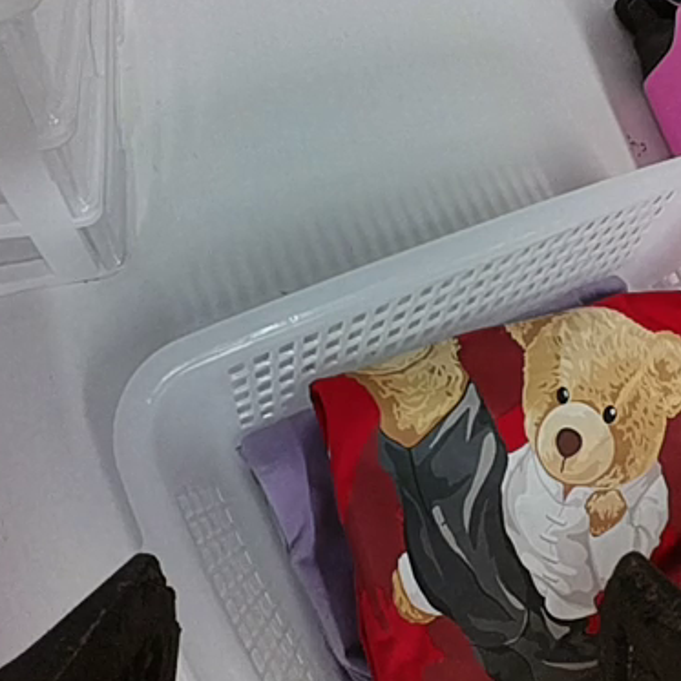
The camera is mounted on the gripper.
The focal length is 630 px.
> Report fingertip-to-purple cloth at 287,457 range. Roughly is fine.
Estimated at 17 cm.
